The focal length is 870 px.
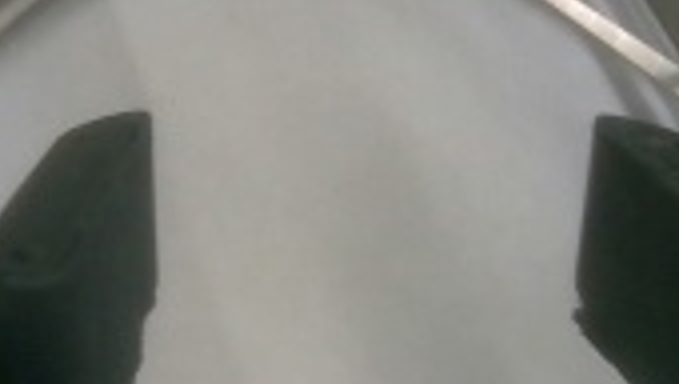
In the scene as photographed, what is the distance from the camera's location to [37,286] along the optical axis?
0.227ft

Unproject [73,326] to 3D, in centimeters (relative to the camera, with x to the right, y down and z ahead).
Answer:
(-2.2, 1.1, 7.2)

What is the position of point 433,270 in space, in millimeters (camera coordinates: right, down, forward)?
(23, 19, 225)

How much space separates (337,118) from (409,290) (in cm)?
4.9

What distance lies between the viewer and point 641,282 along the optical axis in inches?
3.49

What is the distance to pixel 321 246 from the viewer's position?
223mm

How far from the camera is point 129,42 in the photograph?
230 mm

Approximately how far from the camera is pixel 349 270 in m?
0.222

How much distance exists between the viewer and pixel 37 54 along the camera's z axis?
22.5cm

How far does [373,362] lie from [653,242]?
13.7 cm

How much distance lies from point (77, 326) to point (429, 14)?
0.191 metres

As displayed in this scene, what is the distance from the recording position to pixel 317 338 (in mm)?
216

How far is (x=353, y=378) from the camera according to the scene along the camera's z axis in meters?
0.214

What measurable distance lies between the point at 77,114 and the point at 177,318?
5.9 cm

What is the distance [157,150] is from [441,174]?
0.245 ft

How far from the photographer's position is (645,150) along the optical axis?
89mm

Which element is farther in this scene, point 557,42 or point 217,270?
point 557,42

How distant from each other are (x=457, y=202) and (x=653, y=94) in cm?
6.8

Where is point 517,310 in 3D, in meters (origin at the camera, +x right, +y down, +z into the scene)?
(0.044, 0.029, 0.226)
